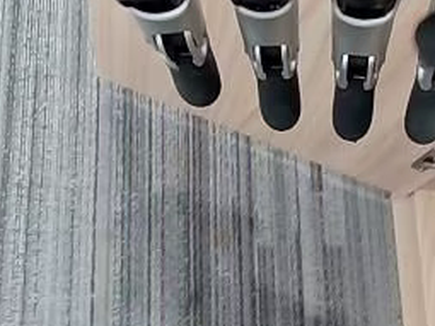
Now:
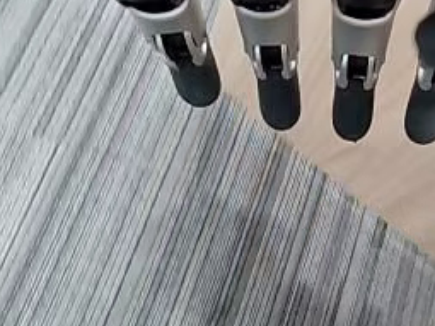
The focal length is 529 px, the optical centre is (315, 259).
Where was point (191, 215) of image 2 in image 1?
[135, 217]
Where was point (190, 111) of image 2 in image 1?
[100, 116]
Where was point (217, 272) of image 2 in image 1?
[178, 262]
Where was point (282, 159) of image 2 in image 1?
[202, 135]
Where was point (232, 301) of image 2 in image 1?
[202, 284]
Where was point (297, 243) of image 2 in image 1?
[243, 210]
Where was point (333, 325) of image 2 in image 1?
[302, 274]
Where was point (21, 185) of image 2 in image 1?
out of view
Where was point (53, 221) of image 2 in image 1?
[5, 266]
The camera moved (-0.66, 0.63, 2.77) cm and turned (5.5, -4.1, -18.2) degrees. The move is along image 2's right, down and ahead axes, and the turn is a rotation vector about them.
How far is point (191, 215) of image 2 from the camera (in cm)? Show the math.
In image 1: (135, 217)
Lens distortion: small
With the camera's turn undone = (135, 217) rotated by (-5.5, 4.1, 18.2) degrees = (190, 221)
Disparity in y = 221 − 215 = 6 px, too small to triangulate
Depth by eye ≈ 61.2 cm
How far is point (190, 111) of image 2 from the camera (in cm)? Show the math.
In image 1: (100, 116)
Lens distortion: small
With the camera's turn undone = (100, 116) rotated by (-5.5, 4.1, 18.2) degrees = (192, 120)
Disparity in y = 120 − 111 = 9 px, too small to triangulate
Depth by eye ≈ 63.3 cm
